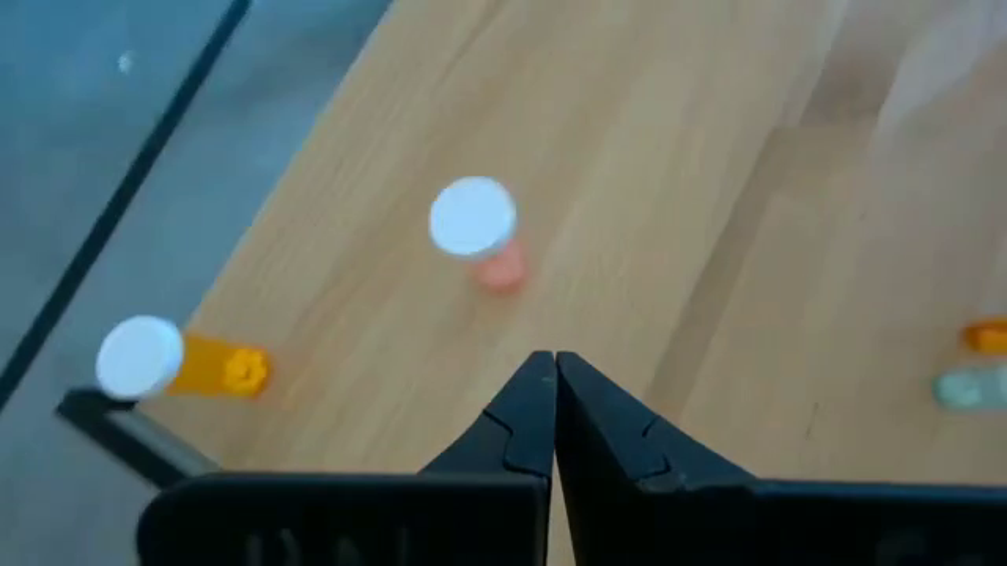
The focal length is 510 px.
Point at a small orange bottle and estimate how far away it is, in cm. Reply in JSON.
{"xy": [154, 360], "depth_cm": 16.3}
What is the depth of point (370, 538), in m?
0.036
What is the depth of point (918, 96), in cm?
36.3
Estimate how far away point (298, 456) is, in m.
0.214
